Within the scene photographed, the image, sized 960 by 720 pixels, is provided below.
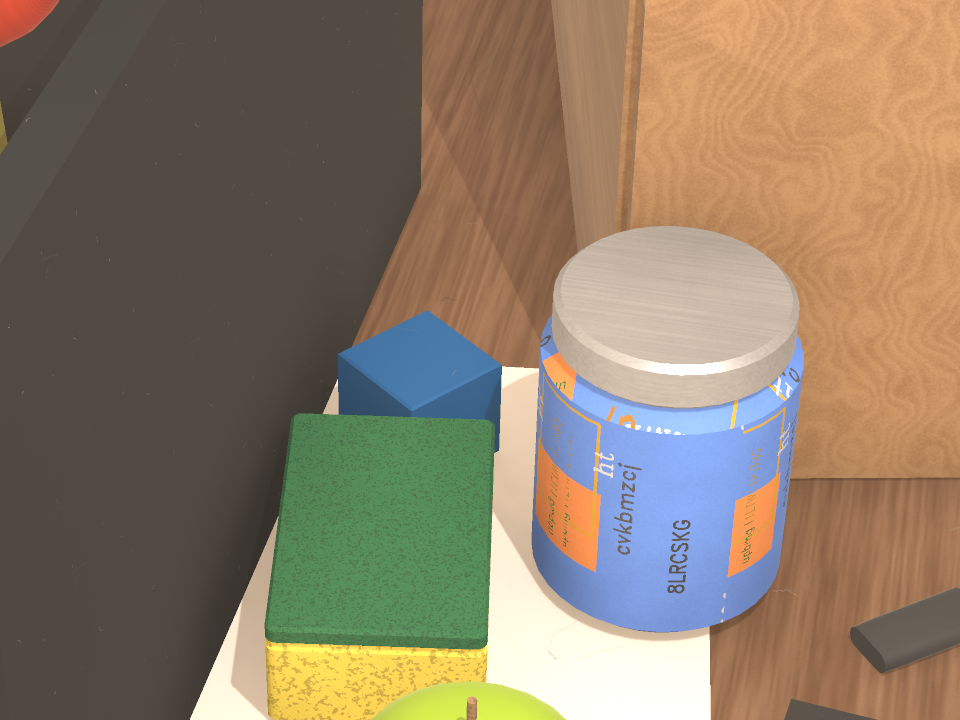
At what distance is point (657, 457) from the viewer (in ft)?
2.373

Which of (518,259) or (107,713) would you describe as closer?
(107,713)

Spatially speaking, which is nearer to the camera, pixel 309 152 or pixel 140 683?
pixel 140 683

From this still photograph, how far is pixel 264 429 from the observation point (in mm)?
773

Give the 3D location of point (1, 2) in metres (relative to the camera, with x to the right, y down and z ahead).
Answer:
(-0.140, -0.105, 0.787)

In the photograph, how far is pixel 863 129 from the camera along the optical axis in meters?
0.748

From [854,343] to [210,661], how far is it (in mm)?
211

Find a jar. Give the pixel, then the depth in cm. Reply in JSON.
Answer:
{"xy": [665, 428], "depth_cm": 71.8}

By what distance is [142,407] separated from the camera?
648mm

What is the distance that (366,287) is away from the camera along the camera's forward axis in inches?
34.71

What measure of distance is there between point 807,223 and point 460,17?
1.010 ft

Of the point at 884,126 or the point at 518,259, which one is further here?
the point at 518,259

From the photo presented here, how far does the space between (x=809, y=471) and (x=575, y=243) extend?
5.60 inches

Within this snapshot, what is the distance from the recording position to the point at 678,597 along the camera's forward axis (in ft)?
2.476

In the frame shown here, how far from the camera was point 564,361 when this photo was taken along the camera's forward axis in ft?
2.410

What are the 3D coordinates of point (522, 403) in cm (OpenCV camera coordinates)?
(1.4, 1.4, 85.2)

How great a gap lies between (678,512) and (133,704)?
159 millimetres

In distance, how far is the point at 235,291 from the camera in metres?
0.717
